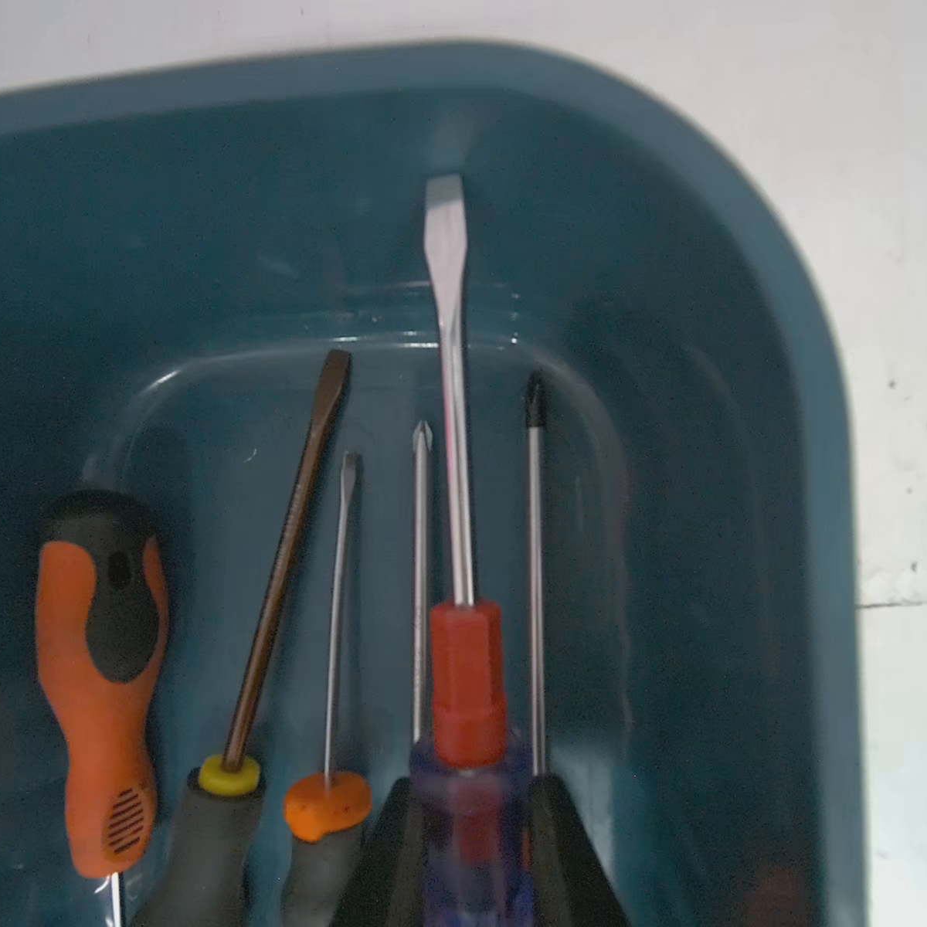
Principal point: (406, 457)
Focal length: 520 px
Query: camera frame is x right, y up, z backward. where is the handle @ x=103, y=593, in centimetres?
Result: (-7.8, -2.2, -11.7)
